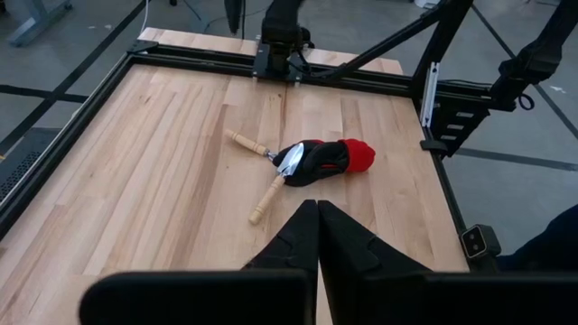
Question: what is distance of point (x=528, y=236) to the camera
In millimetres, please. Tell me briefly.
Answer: Point (x=528, y=236) sits 1566 mm from the camera.

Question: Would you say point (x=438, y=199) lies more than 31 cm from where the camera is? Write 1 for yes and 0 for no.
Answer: 1

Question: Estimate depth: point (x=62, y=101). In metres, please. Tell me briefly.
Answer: Relative to the camera, point (x=62, y=101) sits at a depth of 1.869 m.

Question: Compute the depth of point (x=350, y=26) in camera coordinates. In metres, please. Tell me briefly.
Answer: Point (x=350, y=26) lies at roughly 3.022 m from the camera.

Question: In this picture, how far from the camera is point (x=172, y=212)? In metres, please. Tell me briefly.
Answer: The distance between the lens and point (x=172, y=212) is 0.483 m.

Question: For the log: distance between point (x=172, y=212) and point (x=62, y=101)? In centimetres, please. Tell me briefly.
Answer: A string stretched from point (x=172, y=212) to point (x=62, y=101) would measure 194.8 cm.

